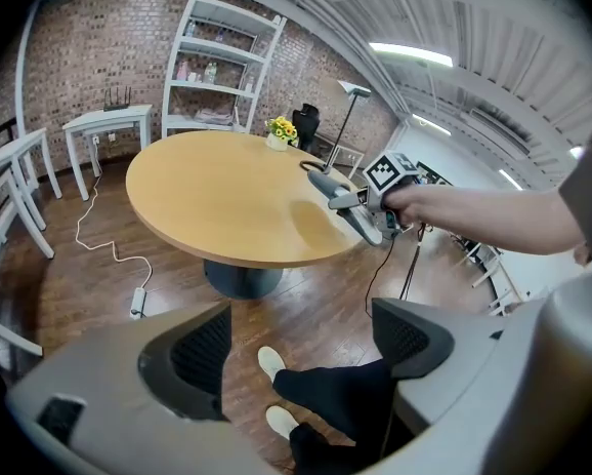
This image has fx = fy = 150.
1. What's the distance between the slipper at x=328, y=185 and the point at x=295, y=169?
Looks like 34.4 cm.
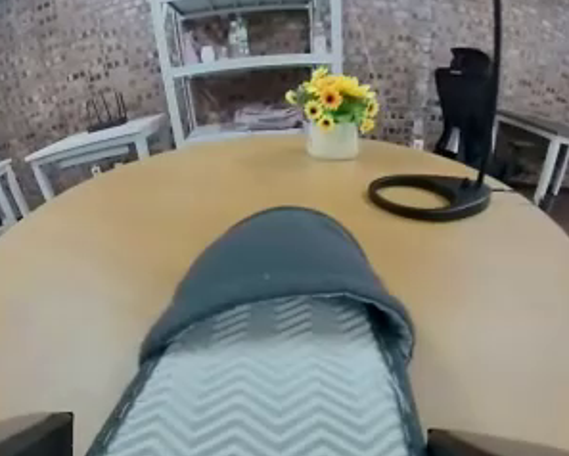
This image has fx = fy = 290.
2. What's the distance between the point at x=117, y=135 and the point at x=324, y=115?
Looks like 142.8 cm.
